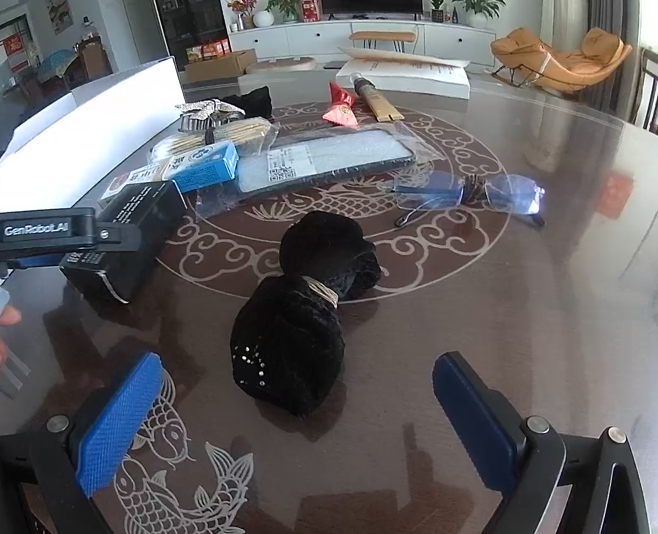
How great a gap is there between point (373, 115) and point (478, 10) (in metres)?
2.692

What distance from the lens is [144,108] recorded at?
37.9 centimetres

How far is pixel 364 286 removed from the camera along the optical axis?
18.9 centimetres

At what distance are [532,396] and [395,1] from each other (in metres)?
3.084

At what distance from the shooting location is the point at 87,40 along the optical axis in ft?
8.644

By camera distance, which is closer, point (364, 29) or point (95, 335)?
point (95, 335)

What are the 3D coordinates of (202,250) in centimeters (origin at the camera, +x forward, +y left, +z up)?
(23.2, 9.3, 1.2)

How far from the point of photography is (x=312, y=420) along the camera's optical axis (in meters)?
0.146

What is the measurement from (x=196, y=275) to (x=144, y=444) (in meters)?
0.119

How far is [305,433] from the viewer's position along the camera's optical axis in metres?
0.141

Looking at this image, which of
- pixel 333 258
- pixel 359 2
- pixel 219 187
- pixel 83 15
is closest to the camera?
pixel 333 258

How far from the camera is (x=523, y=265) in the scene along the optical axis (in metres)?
0.201

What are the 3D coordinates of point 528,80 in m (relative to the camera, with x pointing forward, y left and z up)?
(1.485, -1.238, 1.094)

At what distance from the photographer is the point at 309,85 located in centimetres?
49.4

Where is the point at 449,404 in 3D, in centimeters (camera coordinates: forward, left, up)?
(10.3, -4.3, -4.8)

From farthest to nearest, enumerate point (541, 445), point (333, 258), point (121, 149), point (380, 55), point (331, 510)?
point (380, 55), point (121, 149), point (333, 258), point (331, 510), point (541, 445)

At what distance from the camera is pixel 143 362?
0.095 metres

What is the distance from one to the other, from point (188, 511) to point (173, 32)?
3.976 meters

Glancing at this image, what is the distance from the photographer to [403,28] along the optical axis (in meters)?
2.147

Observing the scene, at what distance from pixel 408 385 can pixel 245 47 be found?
3.393 meters

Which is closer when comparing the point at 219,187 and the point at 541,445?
the point at 541,445

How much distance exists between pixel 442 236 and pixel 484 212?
4.9 centimetres
